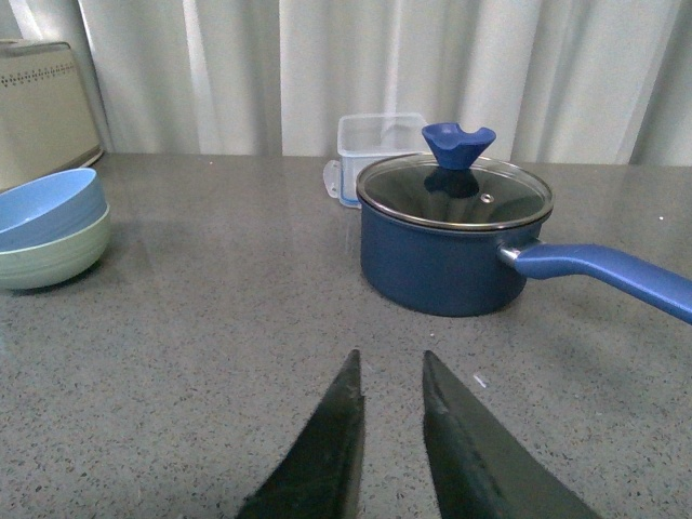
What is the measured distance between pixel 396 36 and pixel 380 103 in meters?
0.103

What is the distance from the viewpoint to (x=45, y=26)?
0.647 m

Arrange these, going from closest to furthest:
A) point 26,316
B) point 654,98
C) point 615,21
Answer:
1. point 26,316
2. point 615,21
3. point 654,98

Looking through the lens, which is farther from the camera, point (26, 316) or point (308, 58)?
point (308, 58)

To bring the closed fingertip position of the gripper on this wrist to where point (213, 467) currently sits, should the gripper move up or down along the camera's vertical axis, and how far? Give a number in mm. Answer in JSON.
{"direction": "down", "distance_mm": 96}

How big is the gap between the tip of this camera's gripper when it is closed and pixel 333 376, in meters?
0.217

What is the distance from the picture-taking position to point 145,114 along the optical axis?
729mm

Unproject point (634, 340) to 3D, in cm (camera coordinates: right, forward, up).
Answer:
(23.2, 34.4, -6.1)

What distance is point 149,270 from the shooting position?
17.03 inches

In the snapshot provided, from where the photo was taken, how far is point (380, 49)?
26.49 inches

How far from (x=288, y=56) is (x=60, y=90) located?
1.130ft

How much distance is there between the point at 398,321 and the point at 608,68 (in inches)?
22.87

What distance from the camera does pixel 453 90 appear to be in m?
0.711

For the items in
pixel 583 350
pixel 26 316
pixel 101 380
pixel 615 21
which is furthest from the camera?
pixel 615 21

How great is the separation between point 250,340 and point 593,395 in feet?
0.830

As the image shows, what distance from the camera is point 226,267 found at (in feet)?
1.432

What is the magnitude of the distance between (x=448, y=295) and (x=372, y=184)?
4.62 inches

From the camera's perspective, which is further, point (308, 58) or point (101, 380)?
point (308, 58)

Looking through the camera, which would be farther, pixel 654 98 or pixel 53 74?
pixel 654 98

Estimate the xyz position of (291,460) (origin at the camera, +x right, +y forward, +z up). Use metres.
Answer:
(-0.008, 0.066, -0.030)

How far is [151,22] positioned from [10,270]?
1.627 ft

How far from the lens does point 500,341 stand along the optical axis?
0.341 metres

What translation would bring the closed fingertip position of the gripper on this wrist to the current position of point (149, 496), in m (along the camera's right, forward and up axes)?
(-0.116, 0.135, -0.105)

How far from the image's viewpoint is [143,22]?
665mm

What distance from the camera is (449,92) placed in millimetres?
709

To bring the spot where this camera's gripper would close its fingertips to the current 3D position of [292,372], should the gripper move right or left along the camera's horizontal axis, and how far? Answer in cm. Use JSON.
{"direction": "left", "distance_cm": 4.7}

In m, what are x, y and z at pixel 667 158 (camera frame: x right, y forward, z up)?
(0.552, 0.732, 0.183)
